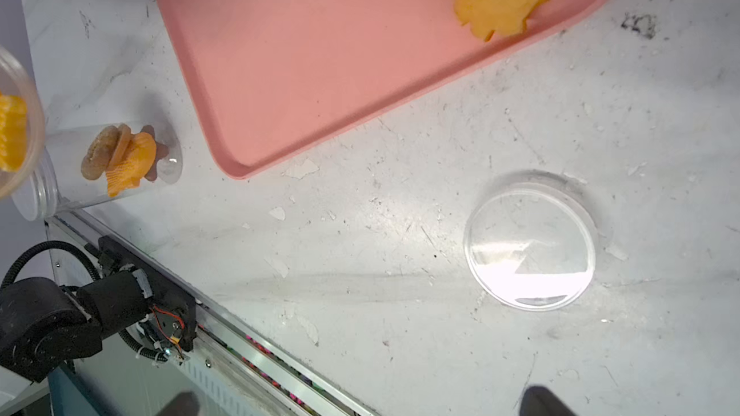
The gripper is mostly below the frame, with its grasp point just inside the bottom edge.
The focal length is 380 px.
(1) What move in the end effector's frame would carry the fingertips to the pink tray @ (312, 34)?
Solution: It's 32 mm to the left, 61 mm up and 210 mm forward.
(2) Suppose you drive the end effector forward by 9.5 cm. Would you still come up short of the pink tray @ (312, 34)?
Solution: Yes
